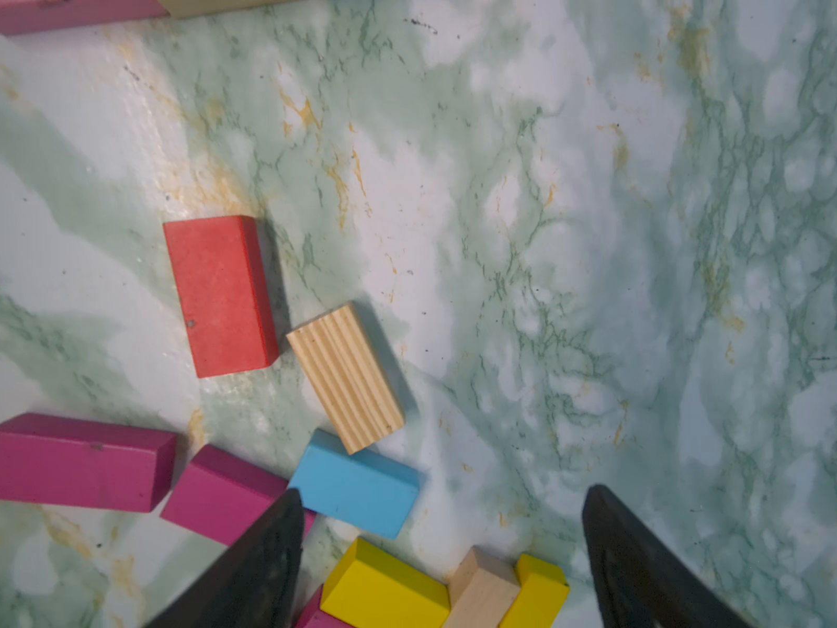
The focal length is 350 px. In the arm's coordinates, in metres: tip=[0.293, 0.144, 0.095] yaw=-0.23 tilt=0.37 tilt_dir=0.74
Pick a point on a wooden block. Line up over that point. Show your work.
Wooden block: pixel (330, 345)
Going straight down, the gripper lands at: (400, 387)
Offset right in the picture ≈ -0.033 m
Offset up in the picture ≈ 0.025 m
Picture right, in the arm's axes = (cos(yaw), sin(yaw)) = (cos(-0.23), sin(-0.23)) = (0.974, -0.228)
Picture up, in the arm's axes = (-sin(yaw), cos(yaw)) = (0.228, 0.974)
Move = offset right × picture right + offset up × picture up = -0.033 × (0.974, -0.228) + 0.025 × (0.228, 0.974) = (-0.026, 0.032) m
Goal = tip + move = (0.293, 0.144) + (-0.026, 0.032) = (0.267, 0.176) m
Distance to move = √((-0.026)² + 0.032²) = 0.041 m
Already lined up (within 0.02 m)? 0.041 ≥ 0.02, so no
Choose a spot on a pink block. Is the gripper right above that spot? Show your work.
Pink block: pixel (52, 459)
Going straight down, the gripper lands at: (400, 387)
Offset right in the picture ≈ -0.142 m
Offset up in the picture ≈ -0.014 m
Picture right, in the arm's axes = (cos(yaw), sin(yaw)) = (cos(-0.23), sin(-0.23)) = (0.974, -0.228)
Picture up, in the arm's axes = (-sin(yaw), cos(yaw)) = (0.228, 0.974)
Move = offset right × picture right + offset up × picture up = -0.142 × (0.974, -0.228) + (-0.014) × (0.228, 0.974) = (-0.141, 0.019) m
Goal = tip + move = (0.293, 0.144) + (-0.141, 0.019) = (0.152, 0.163) m
Distance to move = √((-0.141)² + 0.019²) = 0.142 m
Lined up (within 0.02 m)? 0.142 ≥ 0.02, so no
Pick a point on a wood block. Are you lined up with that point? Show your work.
Wood block: pixel (484, 587)
Going straight down, the gripper lands at: (400, 387)
Offset right in the picture ≈ 0.041 m
Offset up in the picture ≈ -0.101 m
Picture right, in the arm's axes = (cos(yaw), sin(yaw)) = (cos(-0.23), sin(-0.23)) = (0.974, -0.228)
Picture up, in the arm's axes = (-sin(yaw), cos(yaw)) = (0.228, 0.974)
Move = offset right × picture right + offset up × picture up = 0.041 × (0.974, -0.228) + (-0.101) × (0.228, 0.974) = (0.017, -0.108) m
Goal = tip + move = (0.293, 0.144) + (0.017, -0.108) = (0.310, 0.036) m
Distance to move = √(0.017² + (-0.108)²) = 0.109 m
Lined up (within 0.02 m)? 0.109 ≥ 0.02, so no
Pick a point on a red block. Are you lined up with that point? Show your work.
Red block: pixel (215, 256)
Going straight down, the gripper lands at: (400, 387)
Offset right in the picture ≈ -0.076 m
Offset up in the picture ≈ 0.061 m
Picture right, in the arm's axes = (cos(yaw), sin(yaw)) = (cos(-0.23), sin(-0.23)) = (0.974, -0.228)
Picture up, in the arm's axes = (-sin(yaw), cos(yaw)) = (0.228, 0.974)
Move = offset right × picture right + offset up × picture up = -0.076 × (0.974, -0.228) + 0.061 × (0.228, 0.974) = (-0.060, 0.077) m
Goal = tip + move = (0.293, 0.144) + (-0.060, 0.077) = (0.233, 0.221) m
Distance to move = √((-0.060)² + 0.077²) = 0.098 m
Lined up (within 0.02 m)? 0.098 ≥ 0.02, so no
